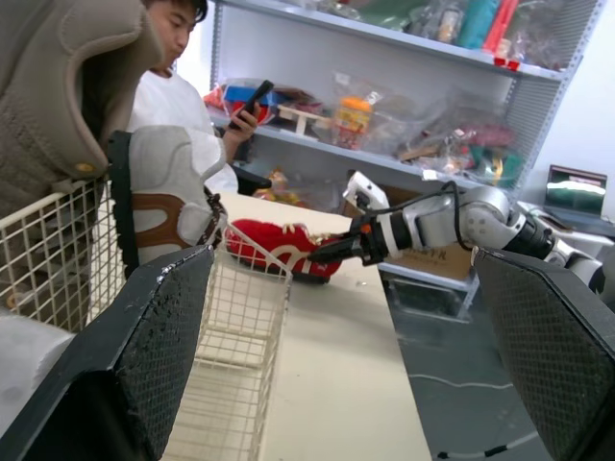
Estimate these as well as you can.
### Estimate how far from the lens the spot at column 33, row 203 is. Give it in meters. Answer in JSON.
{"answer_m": 0.200}

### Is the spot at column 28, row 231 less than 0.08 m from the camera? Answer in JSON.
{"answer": false}

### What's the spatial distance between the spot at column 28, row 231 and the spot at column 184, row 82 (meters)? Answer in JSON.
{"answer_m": 0.997}

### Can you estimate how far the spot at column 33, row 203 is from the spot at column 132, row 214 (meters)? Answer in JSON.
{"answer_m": 0.049}

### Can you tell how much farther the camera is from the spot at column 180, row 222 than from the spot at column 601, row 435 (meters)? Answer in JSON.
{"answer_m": 0.158}

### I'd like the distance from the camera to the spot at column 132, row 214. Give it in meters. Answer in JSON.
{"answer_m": 0.217}

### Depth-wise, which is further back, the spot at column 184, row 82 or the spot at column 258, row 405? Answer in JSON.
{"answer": "spot at column 184, row 82"}

